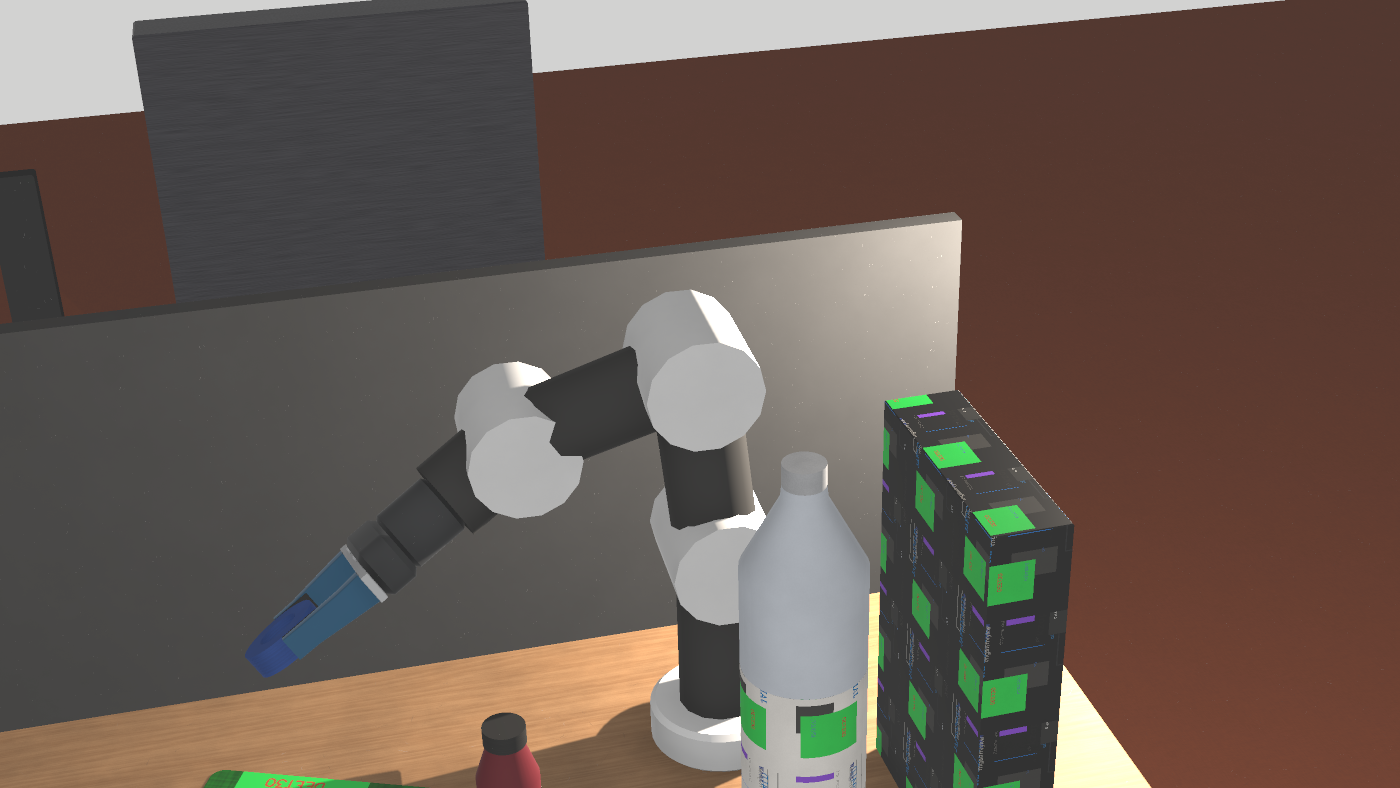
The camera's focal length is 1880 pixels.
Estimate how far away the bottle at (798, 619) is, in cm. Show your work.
Real size ≈ 8.5 cm
Endpoints: (739, 619), (868, 619)
Size in the image = 868 - 739 = 129 px
Distance from the camera = focal length · real size / size in the image = 1880 · 8.5 / 129 = 123.9 cm
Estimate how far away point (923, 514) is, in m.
1.26
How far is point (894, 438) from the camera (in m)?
1.30
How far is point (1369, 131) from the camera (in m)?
5.04
